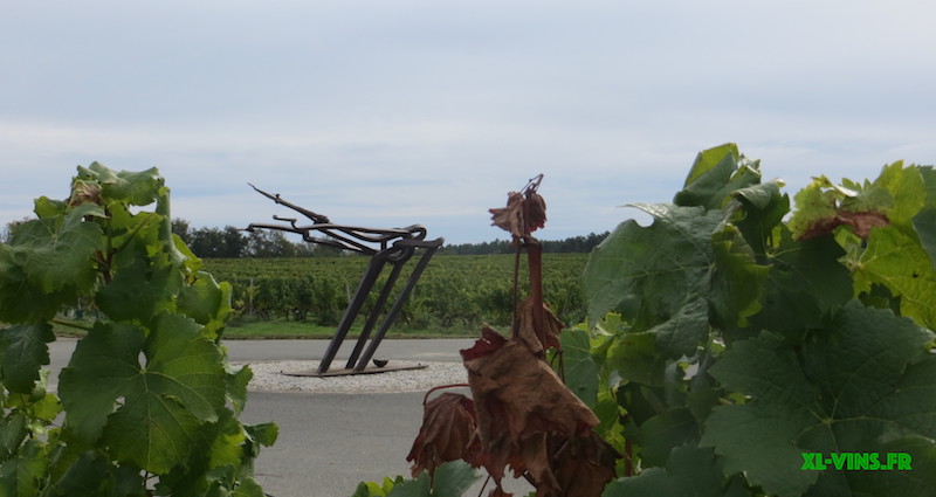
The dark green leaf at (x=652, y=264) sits 0.82 m from the camera.
